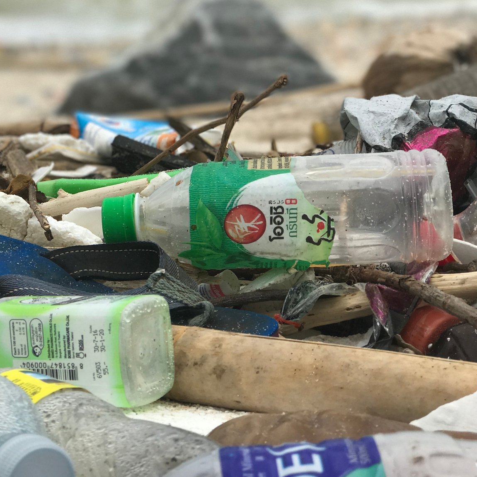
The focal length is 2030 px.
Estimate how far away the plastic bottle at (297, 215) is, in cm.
115.2
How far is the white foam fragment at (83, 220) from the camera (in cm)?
124.7
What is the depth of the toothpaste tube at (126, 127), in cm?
150.2
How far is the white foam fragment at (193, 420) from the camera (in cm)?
107.6
